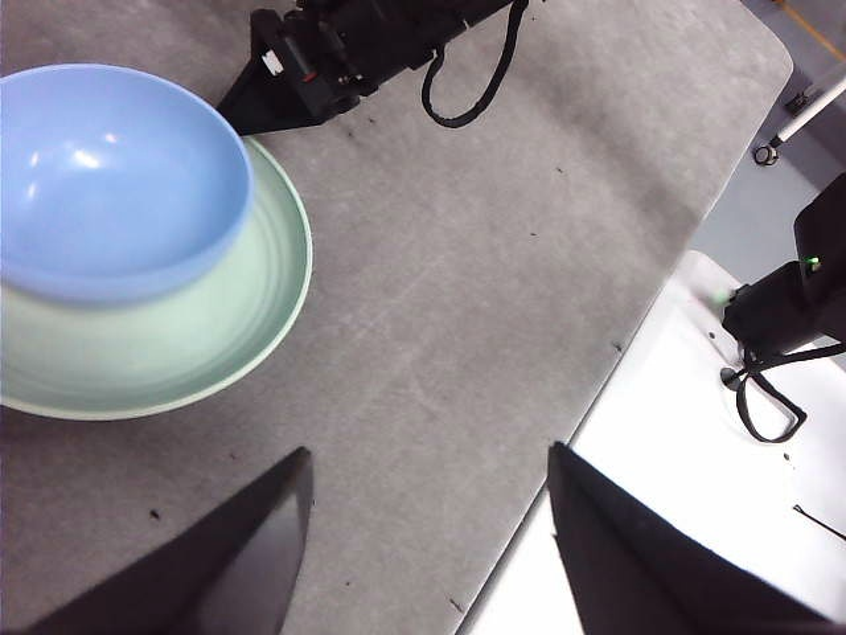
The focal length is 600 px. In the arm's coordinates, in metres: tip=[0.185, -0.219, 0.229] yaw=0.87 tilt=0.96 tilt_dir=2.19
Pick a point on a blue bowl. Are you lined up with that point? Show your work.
Blue bowl: at (114, 177)
Where the gripper would land if lowered straight down: (293, 595)
Gap right in the image: about -0.118 m
Gap up in the image: about 0.182 m
Image right, in the arm's axes = (cos(yaw), sin(yaw)) = (cos(0.87), sin(0.87)) = (0.645, 0.764)
Image up, in the arm's axes = (-sin(yaw), cos(yaw)) = (-0.764, 0.645)
Move = gap right * image right + gap up * image up = -0.118 * (0.645, 0.764) + 0.182 * (-0.764, 0.645) = (-0.215, 0.027) m
Goal = tip + move = (0.185, -0.219) + (-0.215, 0.027) = (-0.030, -0.192) m
Length of the move = sqrt((-0.215)^2 + 0.027^2) = 0.217 m
Lined up (within 0.02 m)? 0.217 >= 0.02, so no
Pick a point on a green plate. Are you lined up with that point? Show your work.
Green plate: at (172, 357)
Where the gripper would land if lowered straight down: (293, 595)
Gap right in the image: about -0.075 m
Gap up in the image: about 0.100 m
Image right, in the arm's axes = (cos(yaw), sin(yaw)) = (cos(0.87), sin(0.87)) = (0.645, 0.764)
Image up, in the arm's axes = (-sin(yaw), cos(yaw)) = (-0.764, 0.645)
Move = gap right * image right + gap up * image up = -0.075 * (0.645, 0.764) + 0.100 * (-0.764, 0.645) = (-0.125, 0.007) m
Goal = tip + move = (0.185, -0.219) + (-0.125, 0.007) = (0.060, -0.212) m
Length of the move = sqrt((-0.125)^2 + 0.007^2) = 0.125 m
Lined up (within 0.02 m)? 0.125 >= 0.02, so no
